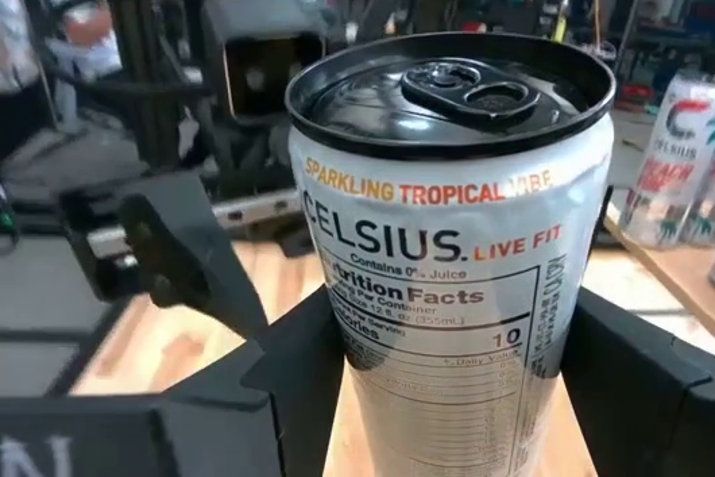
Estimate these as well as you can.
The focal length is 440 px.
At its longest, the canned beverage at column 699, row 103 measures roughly 15.2 cm.
